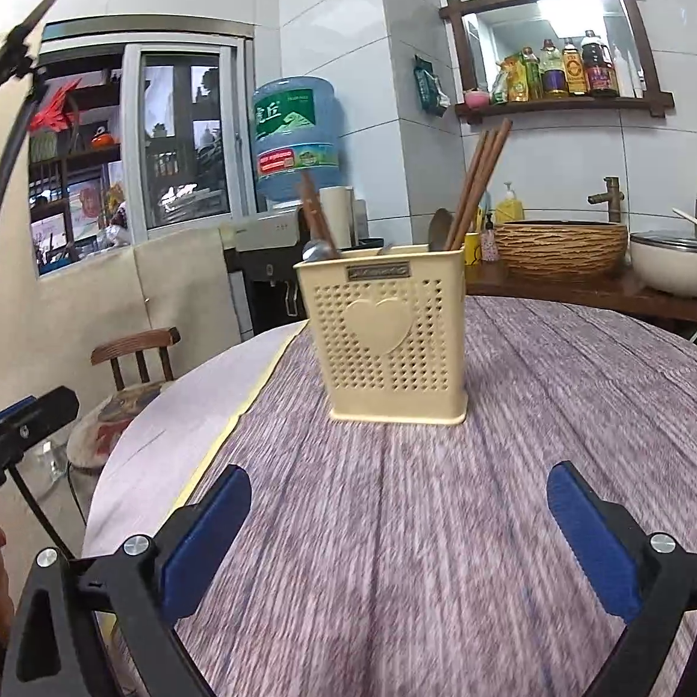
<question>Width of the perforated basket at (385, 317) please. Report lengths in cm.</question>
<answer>About 13.1 cm</answer>
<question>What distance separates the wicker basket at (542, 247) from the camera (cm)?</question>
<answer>About 79.7 cm</answer>
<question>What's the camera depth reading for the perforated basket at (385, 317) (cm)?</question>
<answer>About 30.0 cm</answer>
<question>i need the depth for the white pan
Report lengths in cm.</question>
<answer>About 58.8 cm</answer>
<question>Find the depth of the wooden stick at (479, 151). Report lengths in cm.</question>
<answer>About 28.0 cm</answer>
